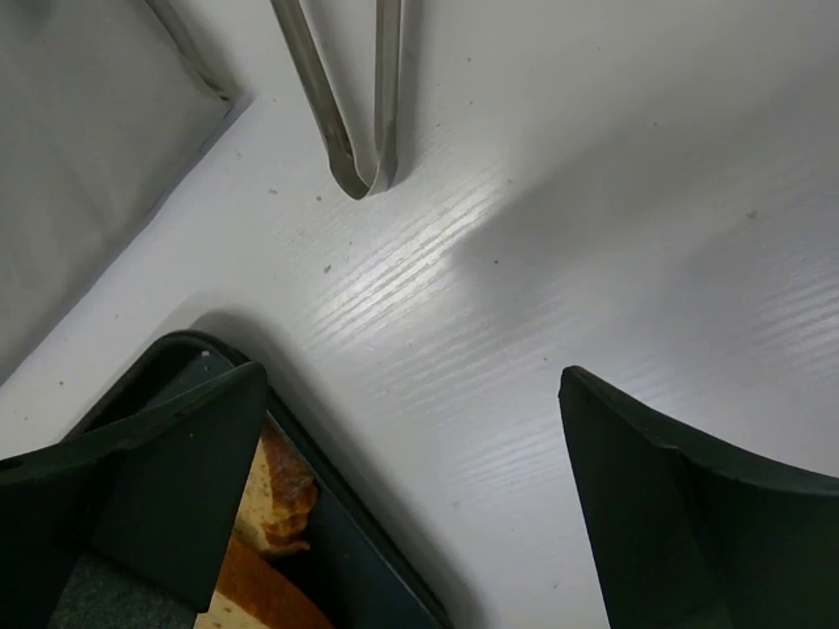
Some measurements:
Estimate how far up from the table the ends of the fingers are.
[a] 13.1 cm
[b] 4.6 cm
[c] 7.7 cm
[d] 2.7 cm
c
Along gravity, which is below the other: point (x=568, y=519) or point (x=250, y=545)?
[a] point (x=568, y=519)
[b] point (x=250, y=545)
a
